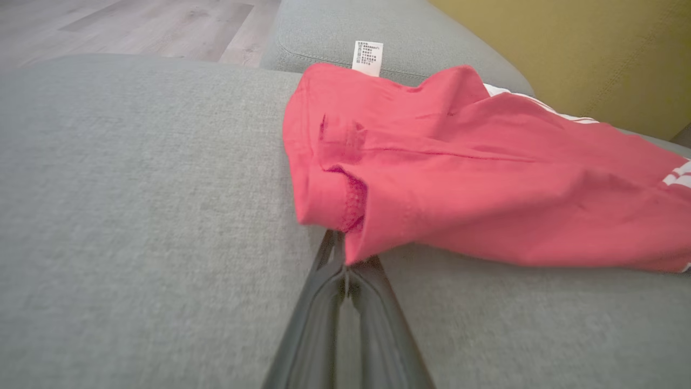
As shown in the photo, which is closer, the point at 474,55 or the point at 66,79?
the point at 66,79

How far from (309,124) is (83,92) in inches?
7.14

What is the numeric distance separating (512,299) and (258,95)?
8.88 inches

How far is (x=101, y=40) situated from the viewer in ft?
3.463

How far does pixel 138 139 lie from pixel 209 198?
71 mm

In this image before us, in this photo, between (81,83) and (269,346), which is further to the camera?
(81,83)

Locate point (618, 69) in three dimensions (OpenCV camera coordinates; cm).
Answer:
(48.8, -24.5, 44.2)

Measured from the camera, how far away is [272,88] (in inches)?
9.28

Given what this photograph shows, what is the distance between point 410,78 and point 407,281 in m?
0.430

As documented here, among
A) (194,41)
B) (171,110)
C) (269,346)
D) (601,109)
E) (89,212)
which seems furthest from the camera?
(194,41)

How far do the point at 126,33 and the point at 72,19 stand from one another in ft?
1.076

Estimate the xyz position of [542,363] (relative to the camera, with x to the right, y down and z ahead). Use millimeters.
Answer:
(82, 66, 106)

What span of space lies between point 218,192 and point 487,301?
14.2 cm

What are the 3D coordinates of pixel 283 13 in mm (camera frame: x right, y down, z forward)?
(-129, -404, 543)

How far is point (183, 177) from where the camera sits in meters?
0.141

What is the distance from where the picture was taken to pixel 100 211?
12.0 centimetres

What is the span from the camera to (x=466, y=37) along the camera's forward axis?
24.02 inches

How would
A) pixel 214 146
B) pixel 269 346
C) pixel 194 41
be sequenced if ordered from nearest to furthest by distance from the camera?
pixel 269 346 → pixel 214 146 → pixel 194 41

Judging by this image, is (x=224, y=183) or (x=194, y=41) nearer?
(x=224, y=183)

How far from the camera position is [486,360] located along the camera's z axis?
0.104 meters

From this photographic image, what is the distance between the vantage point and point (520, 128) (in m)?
0.213

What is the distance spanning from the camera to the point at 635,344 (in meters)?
0.118

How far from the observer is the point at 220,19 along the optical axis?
1.482 metres
